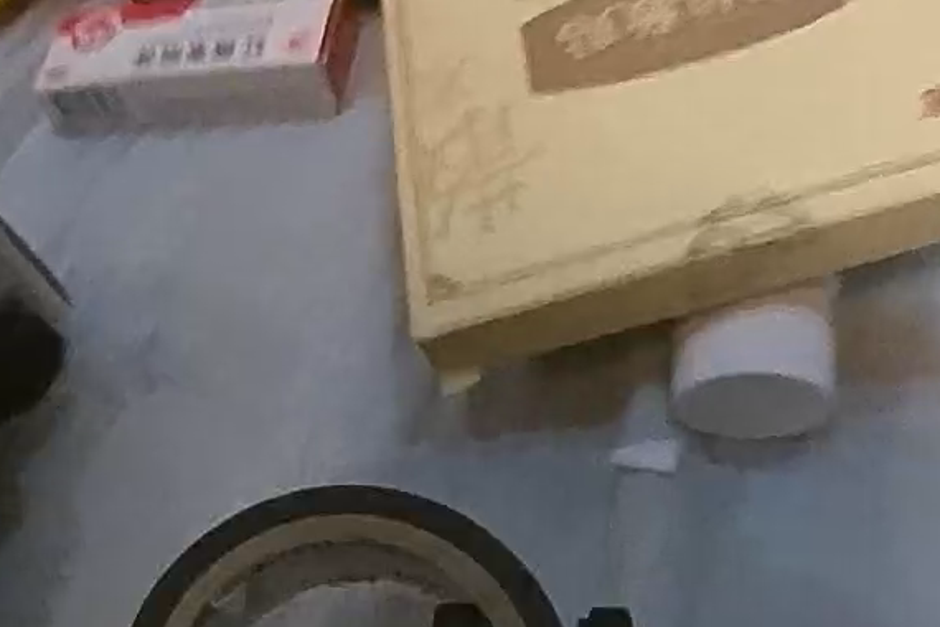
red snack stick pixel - not visible
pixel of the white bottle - (752, 368)
